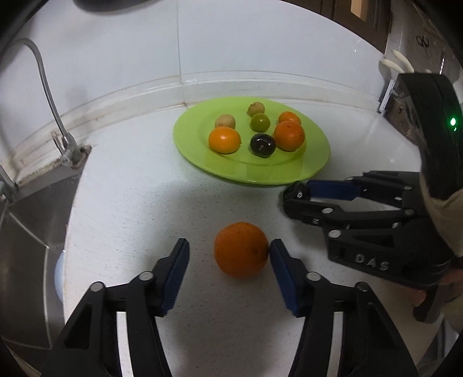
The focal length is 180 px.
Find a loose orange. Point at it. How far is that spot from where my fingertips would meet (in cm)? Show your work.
Where the fingertips would meet: at (229, 243), depth ≈ 13.1 cm
Loose orange: at (241, 249), depth ≈ 10.7 cm
Forward = object depth − fingertip depth = 10.7 − 13.1 = -2.4 cm
Right of the fingertips ≈ 0.8 cm
Down from the fingertips ≈ -0.2 cm
Straight-line distance = √(forward² + right² + down²) = √((-2.4)² + 0.8² + (-0.2)²) = 2.5 cm
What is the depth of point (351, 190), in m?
0.134
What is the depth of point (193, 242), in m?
0.145
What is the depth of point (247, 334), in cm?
10.0
